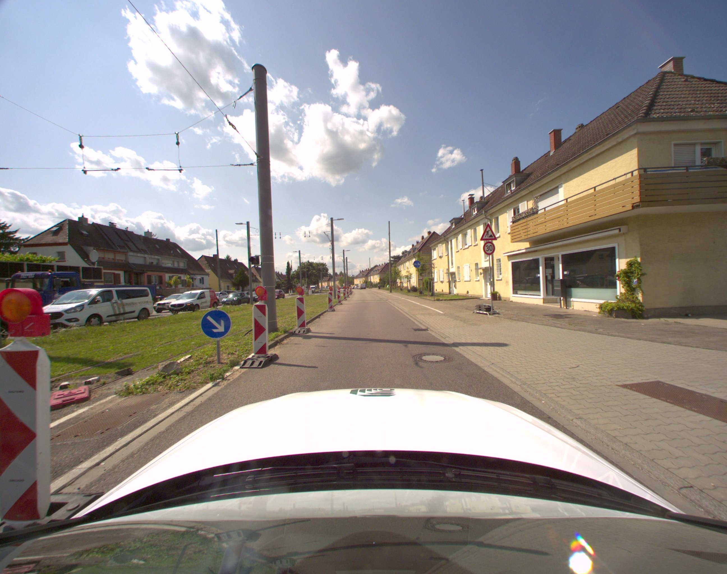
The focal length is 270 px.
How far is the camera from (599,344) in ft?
19.1

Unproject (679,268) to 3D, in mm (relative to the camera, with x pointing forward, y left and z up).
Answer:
(9154, -10459, 552)

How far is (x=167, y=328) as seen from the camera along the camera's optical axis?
1245 cm

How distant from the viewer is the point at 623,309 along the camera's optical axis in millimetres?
9121

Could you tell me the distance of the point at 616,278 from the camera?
9.87 meters

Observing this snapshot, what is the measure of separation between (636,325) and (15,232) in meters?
98.5

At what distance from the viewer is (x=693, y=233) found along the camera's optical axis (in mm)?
9171

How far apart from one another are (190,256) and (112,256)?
62.6 feet

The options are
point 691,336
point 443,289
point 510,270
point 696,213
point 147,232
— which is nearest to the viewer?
point 691,336

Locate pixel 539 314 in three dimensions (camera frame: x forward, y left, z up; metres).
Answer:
(11.04, -6.94, -1.16)

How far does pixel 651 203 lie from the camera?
26.4ft

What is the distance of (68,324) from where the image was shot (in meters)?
12.2

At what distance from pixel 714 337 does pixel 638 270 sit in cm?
376

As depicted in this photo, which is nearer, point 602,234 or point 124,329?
point 602,234

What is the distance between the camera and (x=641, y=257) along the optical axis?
30.1 ft

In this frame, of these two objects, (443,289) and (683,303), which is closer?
(683,303)

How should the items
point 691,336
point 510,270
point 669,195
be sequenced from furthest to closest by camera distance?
1. point 510,270
2. point 669,195
3. point 691,336

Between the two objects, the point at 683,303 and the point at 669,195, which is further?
the point at 683,303

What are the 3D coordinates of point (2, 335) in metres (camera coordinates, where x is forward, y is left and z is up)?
(8.63, 11.61, -1.57)

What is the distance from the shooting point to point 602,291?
1067 centimetres

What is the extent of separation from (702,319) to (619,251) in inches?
116

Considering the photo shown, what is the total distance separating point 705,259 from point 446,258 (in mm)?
21032

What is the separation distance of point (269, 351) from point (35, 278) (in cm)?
1901
